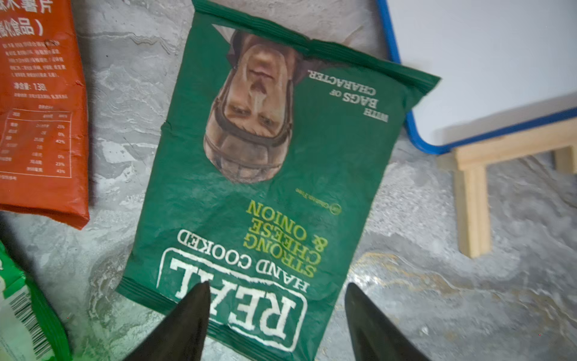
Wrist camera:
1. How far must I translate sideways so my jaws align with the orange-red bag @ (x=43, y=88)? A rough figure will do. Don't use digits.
left by twenty-two centimetres
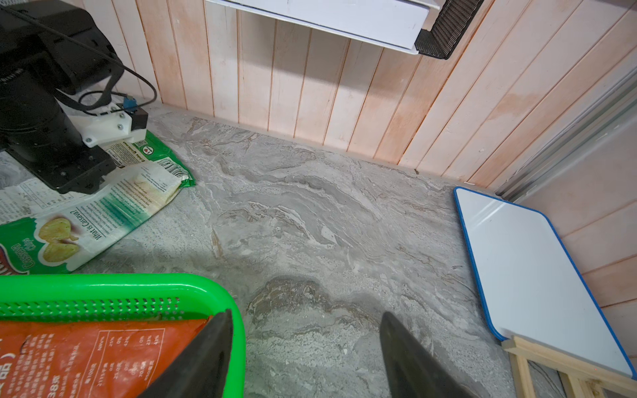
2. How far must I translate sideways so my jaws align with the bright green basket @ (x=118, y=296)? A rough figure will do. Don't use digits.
left by eighteen centimetres
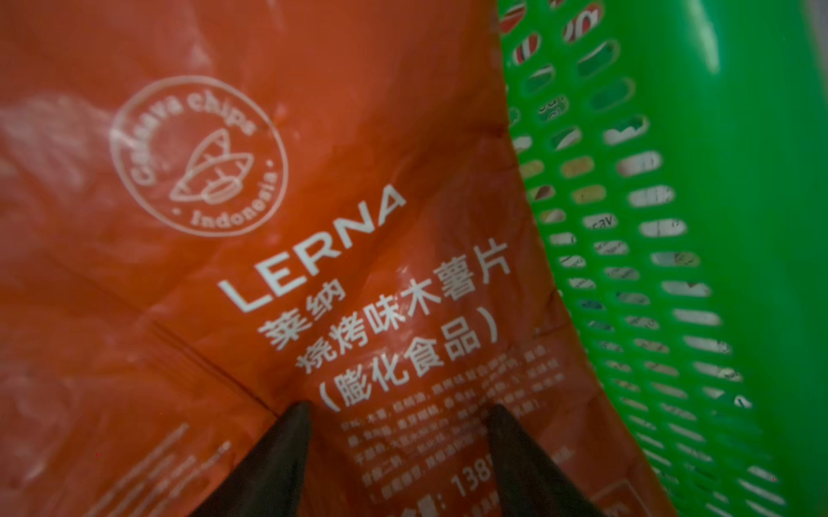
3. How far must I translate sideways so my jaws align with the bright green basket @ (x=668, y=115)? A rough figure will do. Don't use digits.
right by six centimetres
